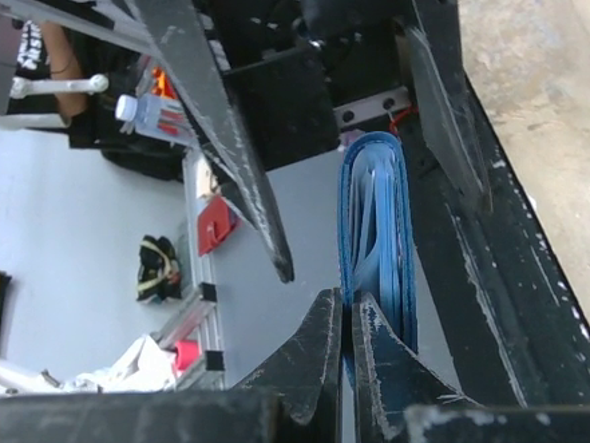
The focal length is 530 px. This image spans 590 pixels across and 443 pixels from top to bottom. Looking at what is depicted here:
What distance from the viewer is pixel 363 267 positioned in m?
0.143

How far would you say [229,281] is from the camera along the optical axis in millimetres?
779

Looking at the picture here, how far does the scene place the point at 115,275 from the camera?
2.683 meters

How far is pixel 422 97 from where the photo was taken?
204 millimetres

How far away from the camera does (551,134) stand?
367 millimetres

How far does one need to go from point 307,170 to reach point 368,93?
0.403 m

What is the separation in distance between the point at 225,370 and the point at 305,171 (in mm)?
307

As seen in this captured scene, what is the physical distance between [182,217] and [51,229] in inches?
25.97

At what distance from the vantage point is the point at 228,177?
0.225 metres

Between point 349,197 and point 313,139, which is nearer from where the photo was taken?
point 349,197

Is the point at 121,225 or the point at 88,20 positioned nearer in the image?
the point at 88,20

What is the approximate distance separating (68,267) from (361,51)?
261.3cm

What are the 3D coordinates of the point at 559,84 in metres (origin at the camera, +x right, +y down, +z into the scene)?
(0.193, -0.100, 0.367)

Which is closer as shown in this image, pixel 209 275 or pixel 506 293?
pixel 506 293

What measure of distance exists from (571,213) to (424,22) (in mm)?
223

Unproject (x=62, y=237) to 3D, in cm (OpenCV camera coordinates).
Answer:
(-111.0, 7.9, 265.4)

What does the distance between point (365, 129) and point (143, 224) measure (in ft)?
9.092

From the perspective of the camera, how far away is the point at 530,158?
37.9 centimetres

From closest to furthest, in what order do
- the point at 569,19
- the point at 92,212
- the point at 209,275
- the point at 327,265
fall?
the point at 569,19
the point at 327,265
the point at 209,275
the point at 92,212

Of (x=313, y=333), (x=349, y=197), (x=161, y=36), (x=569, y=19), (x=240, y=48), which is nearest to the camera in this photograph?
(x=313, y=333)

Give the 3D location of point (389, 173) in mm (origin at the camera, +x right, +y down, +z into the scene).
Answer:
(30, -15, 166)

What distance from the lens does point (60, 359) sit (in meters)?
2.361

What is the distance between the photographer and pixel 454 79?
0.600 feet
